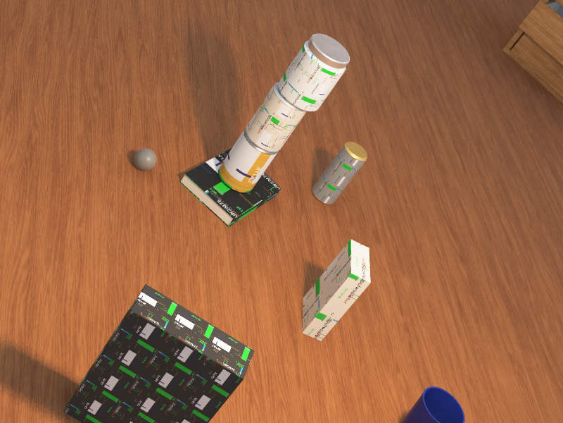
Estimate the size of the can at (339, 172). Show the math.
Real size ≈ 14.1 cm
Edges: (318, 201), (360, 145)
Size in the image = sqrt((360 - 318)^2 + (201 - 145)^2) = 70 px
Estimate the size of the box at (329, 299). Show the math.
Real size ≈ 18.0 cm
Edges: (303, 332), (369, 250)
Size in the image = sqrt((369 - 303)^2 + (332 - 250)^2) = 105 px
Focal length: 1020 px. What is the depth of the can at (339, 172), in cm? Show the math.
Depth = focal length * real size / size in the image = 1020 * 14.1 / 70 = 205.5 cm
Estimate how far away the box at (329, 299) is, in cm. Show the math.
Depth = focal length * real size / size in the image = 1020 * 18.0 / 105 = 174.9 cm
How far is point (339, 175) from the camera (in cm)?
201.1
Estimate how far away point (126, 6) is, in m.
2.206
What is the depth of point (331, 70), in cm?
171.4
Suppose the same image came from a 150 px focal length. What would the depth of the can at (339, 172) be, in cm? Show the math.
Depth = focal length * real size / size in the image = 150 * 14.1 / 70 = 30.2 cm
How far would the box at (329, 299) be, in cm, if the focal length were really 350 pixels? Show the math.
Depth = focal length * real size / size in the image = 350 * 18.0 / 105 = 60.0 cm
